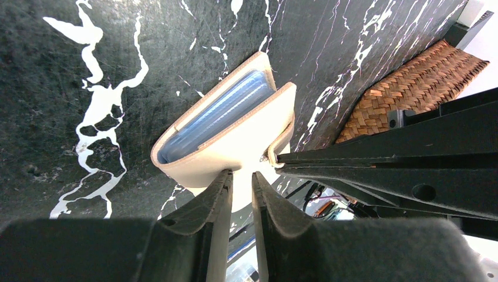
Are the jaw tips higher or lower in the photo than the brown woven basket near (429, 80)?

Lower

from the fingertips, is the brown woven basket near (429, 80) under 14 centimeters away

No

